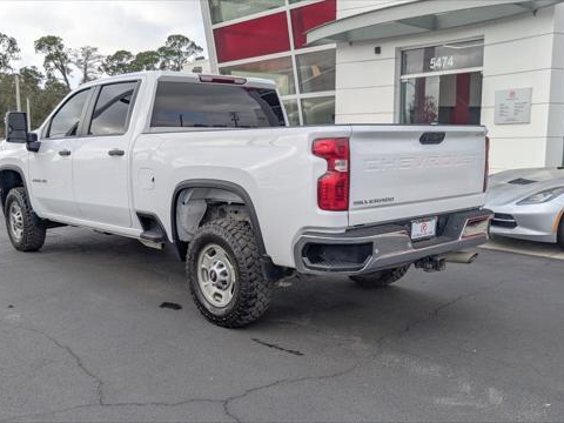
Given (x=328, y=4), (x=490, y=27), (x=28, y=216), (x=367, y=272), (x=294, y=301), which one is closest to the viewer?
(x=367, y=272)

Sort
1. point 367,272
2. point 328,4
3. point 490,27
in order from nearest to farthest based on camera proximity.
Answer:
point 367,272 < point 490,27 < point 328,4

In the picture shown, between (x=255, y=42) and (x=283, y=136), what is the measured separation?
1282 cm

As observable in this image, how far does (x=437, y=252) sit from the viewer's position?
3.98 metres

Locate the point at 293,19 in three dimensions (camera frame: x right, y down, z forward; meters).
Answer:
(0.28, -4.90, 14.52)

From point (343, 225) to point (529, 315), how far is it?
216 cm

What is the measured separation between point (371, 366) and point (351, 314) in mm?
1012

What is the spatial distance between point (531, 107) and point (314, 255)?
8.65 m

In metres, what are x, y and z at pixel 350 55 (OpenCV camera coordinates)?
(1.59, -3.62, 13.30)

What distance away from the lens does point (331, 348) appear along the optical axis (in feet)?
12.8

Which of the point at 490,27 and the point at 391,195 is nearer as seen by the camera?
the point at 391,195

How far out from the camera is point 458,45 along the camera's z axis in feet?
38.8

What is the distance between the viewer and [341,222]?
347 cm

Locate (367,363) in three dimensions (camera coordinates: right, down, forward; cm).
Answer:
(54, 97, 366)

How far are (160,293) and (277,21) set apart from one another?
11.3m

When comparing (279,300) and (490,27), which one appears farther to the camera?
(490,27)

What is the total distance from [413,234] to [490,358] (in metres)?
0.94

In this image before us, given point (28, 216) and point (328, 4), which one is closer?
point (28, 216)

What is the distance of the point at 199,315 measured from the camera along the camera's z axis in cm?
452

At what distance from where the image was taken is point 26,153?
20.8 ft

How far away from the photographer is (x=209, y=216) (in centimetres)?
463

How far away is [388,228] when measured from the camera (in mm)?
3667

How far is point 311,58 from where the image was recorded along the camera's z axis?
14.5m
